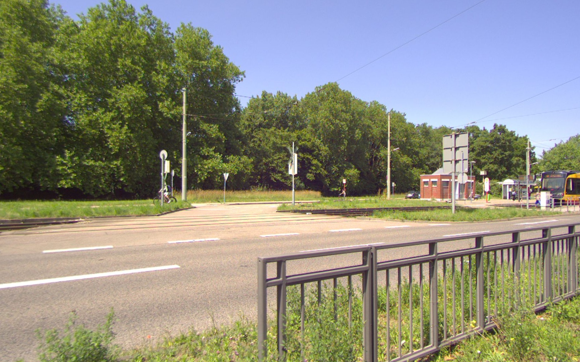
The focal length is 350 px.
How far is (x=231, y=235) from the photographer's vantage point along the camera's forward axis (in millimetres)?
10622

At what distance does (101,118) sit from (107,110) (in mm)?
956

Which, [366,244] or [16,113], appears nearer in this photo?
[366,244]

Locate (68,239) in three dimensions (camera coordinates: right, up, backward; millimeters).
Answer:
(-6009, -1525, -9359)

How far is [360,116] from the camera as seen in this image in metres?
80.5

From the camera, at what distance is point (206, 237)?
33.6 feet

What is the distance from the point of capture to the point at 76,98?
3324cm

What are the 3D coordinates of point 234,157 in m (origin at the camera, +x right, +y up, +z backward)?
(-7.36, 3.05, -46.05)

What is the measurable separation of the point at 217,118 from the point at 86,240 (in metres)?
41.0

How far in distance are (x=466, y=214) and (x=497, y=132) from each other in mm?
67705

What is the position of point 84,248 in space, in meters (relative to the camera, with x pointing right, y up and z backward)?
(-4.98, -1.59, -8.36)

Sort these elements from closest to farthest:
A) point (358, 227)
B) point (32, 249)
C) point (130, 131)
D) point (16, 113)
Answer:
point (32, 249) < point (358, 227) < point (16, 113) < point (130, 131)

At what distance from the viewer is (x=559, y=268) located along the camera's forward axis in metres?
4.51

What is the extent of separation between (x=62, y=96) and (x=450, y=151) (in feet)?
111

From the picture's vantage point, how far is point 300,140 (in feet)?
206

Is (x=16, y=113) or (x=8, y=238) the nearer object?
(x=8, y=238)

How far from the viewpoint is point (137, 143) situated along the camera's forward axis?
35.2 meters

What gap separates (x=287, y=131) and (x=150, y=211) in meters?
46.7

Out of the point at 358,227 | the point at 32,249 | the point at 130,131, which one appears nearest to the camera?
the point at 32,249

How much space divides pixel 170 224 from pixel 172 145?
29894 millimetres

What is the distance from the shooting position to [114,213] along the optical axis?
672 inches

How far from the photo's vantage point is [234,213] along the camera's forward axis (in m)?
18.7

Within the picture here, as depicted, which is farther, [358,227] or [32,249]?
[358,227]
